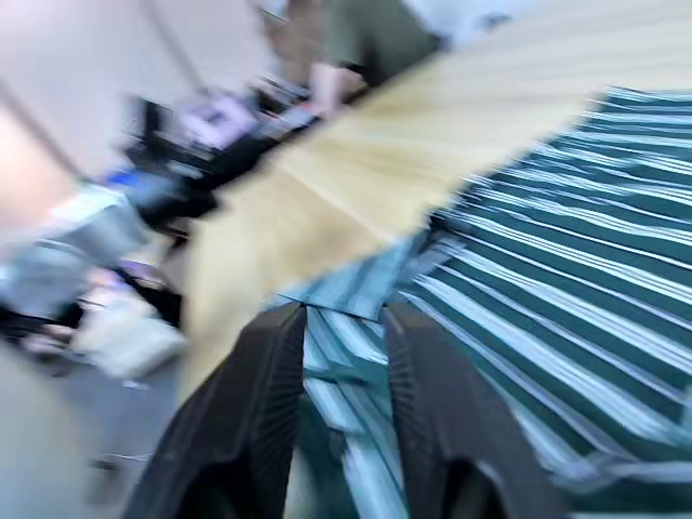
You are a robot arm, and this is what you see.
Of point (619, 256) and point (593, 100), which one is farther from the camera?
point (593, 100)
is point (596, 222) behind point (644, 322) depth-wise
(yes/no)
Yes
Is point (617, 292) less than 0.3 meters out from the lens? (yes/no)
Yes
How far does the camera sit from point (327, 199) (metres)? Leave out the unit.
0.477
